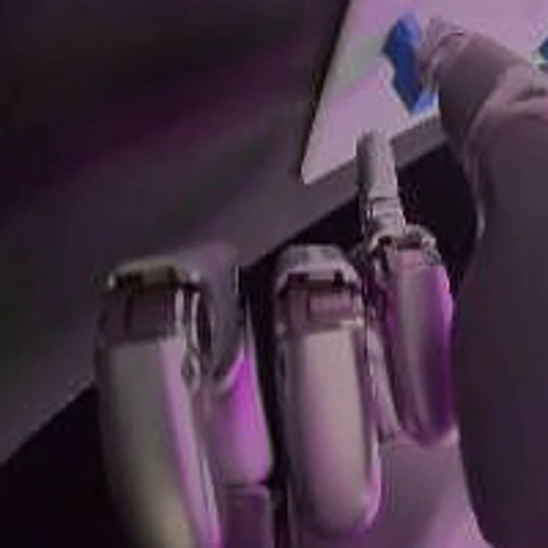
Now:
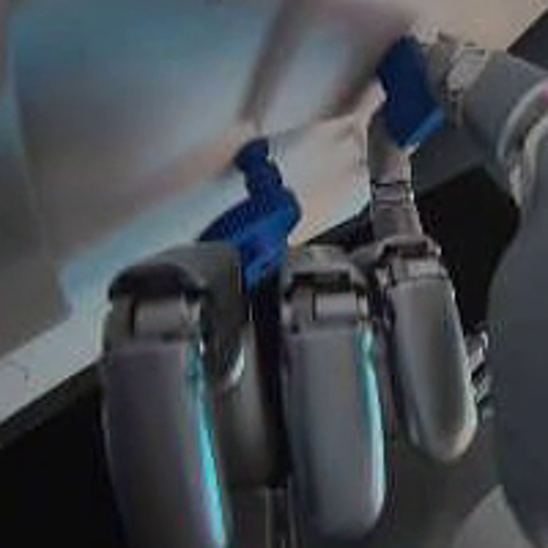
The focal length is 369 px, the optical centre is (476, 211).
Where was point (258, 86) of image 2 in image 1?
out of view
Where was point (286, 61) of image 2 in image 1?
out of view
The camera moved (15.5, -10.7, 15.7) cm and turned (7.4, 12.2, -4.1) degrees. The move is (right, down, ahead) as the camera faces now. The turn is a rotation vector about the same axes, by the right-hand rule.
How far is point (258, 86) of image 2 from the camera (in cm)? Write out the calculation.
In image 1: out of view, so can't triangulate
Estimated depth ≈ 9.5 cm
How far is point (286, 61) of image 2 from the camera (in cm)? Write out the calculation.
In image 1: out of view, so can't triangulate
Estimated depth ≈ 9.1 cm
